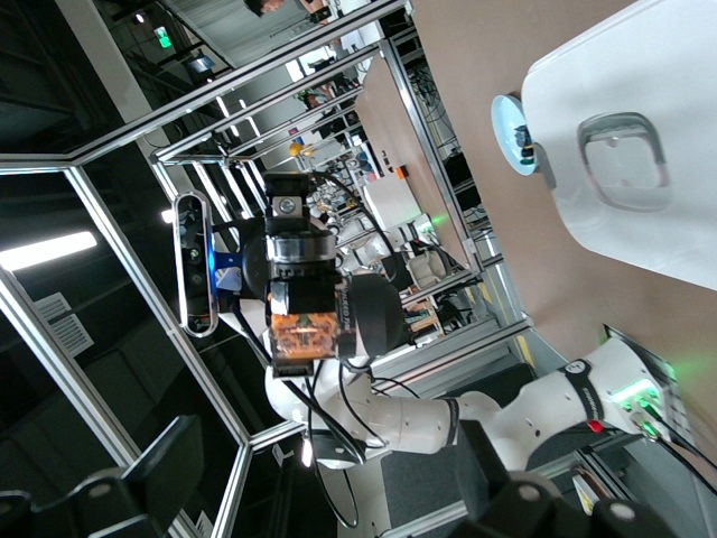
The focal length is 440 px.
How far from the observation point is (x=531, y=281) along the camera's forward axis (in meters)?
1.332

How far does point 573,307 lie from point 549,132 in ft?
2.366

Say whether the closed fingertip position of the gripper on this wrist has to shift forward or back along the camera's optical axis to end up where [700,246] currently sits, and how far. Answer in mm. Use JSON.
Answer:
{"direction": "forward", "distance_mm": 184}

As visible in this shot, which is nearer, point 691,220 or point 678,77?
point 678,77

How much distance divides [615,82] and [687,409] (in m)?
0.706

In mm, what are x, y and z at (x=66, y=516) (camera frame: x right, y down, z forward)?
(-68, 57, 100)

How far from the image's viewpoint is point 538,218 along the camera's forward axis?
3.475 ft

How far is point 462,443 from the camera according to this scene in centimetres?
13.6

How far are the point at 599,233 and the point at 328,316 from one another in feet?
1.161

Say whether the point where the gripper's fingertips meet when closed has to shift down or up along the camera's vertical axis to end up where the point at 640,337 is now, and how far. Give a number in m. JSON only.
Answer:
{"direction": "down", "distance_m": 0.070}

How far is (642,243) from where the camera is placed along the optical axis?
42.3cm

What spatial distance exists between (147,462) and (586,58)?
44.0 centimetres

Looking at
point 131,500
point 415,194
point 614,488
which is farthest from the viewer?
point 415,194

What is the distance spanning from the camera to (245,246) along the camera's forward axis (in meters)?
0.379

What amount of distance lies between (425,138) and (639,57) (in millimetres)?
1881

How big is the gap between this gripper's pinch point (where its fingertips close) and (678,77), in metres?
0.329

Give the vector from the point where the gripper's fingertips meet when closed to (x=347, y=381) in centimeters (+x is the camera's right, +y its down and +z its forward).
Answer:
(-1.3, 13.5, 59.8)

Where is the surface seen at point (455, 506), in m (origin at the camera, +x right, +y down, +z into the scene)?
(0.378, 0.947, 1.732)

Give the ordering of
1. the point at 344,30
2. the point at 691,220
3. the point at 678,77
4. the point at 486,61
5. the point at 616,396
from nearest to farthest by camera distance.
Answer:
the point at 678,77 → the point at 691,220 → the point at 616,396 → the point at 486,61 → the point at 344,30

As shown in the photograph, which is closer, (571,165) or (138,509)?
(138,509)

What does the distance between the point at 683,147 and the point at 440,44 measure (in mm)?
1004

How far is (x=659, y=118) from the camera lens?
0.329 m

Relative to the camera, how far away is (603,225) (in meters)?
0.477

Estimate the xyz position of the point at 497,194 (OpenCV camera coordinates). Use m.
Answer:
(0.402, -0.224, 1.273)

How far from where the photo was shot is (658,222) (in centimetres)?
38.5

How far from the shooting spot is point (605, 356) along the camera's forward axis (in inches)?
34.74

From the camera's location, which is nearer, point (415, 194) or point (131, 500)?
point (131, 500)
